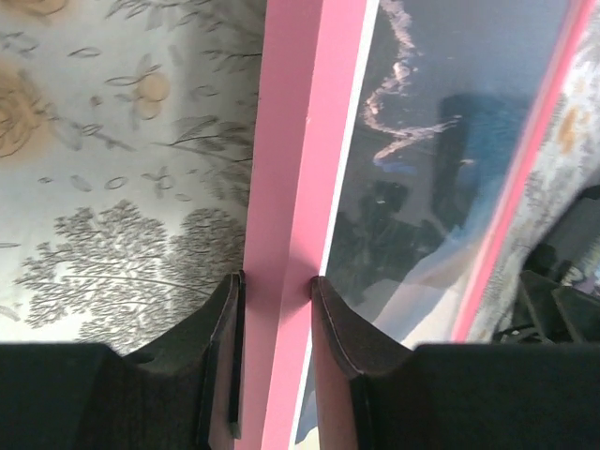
How far is the spot at pixel [455, 105] from where the picture was taken? Measure in cm. Answer in JSON. Answer: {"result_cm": 26.4}
What's the depth of the spot at pixel [317, 149] in this frame? Measure in cm. Answer in JSON. Answer: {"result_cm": 12.5}
Please determine how far apart the spot at pixel [455, 105] and the spot at pixel [121, 170] are. Measure in cm. Answer in JSON. Answer: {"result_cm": 21.1}
